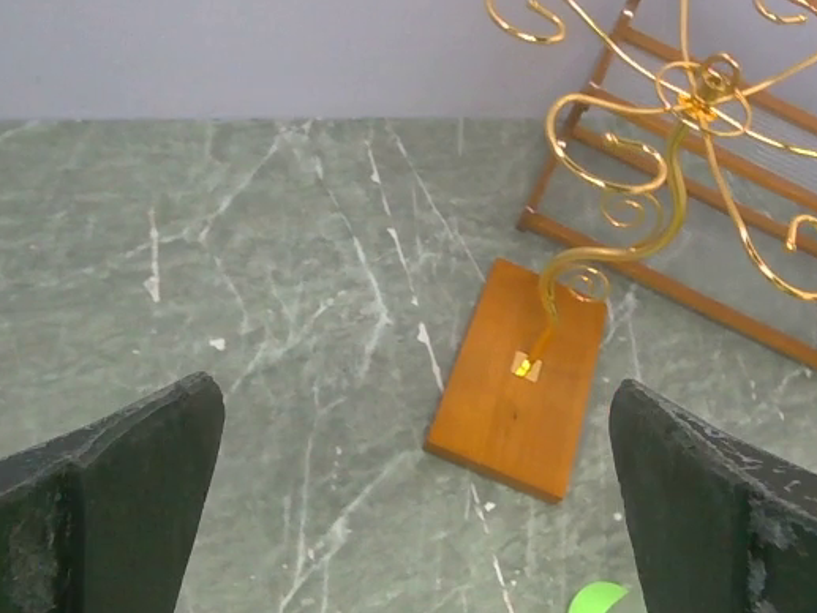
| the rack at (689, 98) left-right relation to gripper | Right. |
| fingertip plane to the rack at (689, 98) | 238 millimetres. |
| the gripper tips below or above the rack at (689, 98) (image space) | Below. |
